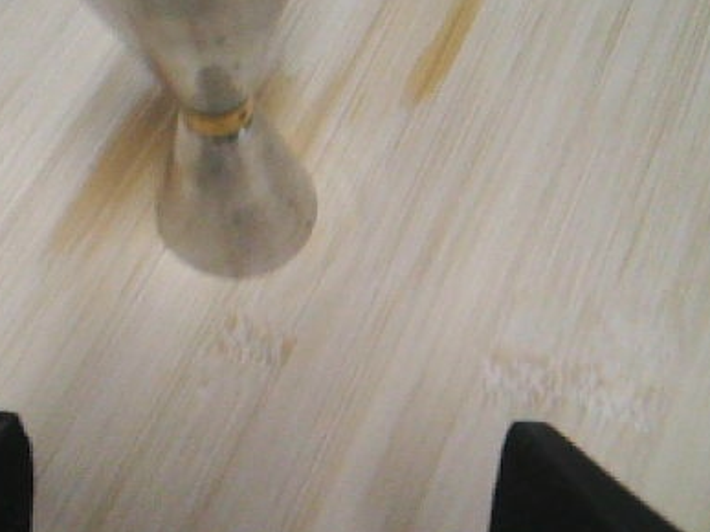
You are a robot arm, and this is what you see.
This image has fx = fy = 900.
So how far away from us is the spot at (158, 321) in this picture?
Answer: Looks like 21.3 cm.
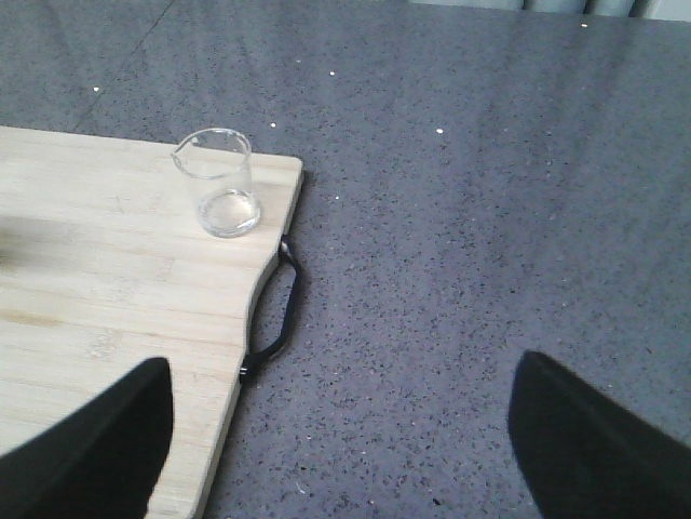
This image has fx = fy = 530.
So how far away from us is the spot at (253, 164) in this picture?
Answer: Looks like 42.5 cm.
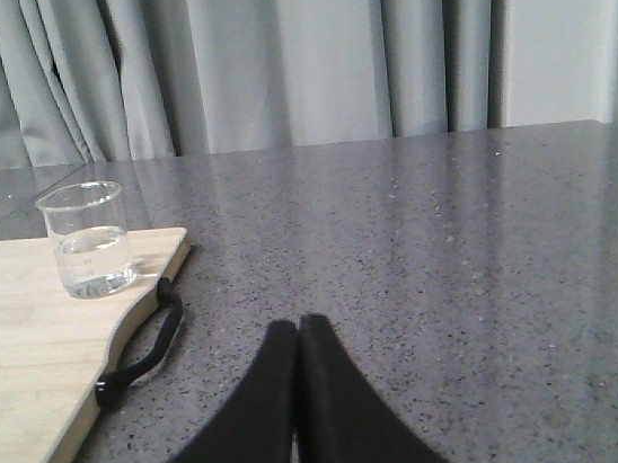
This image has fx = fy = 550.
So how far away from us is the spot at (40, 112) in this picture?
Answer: Looks like 72.1 cm.
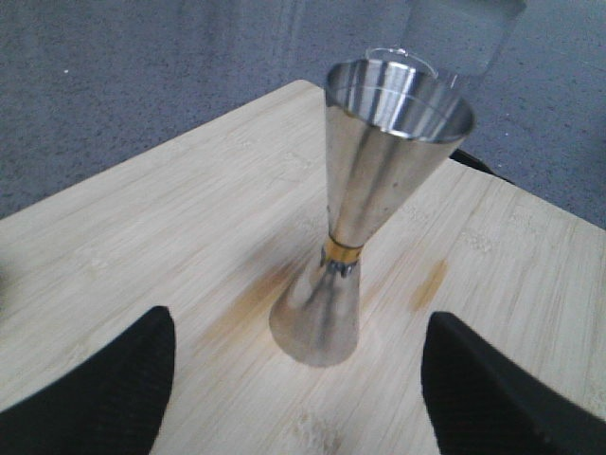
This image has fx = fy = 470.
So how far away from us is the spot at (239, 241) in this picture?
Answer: Looks like 23.9 cm.
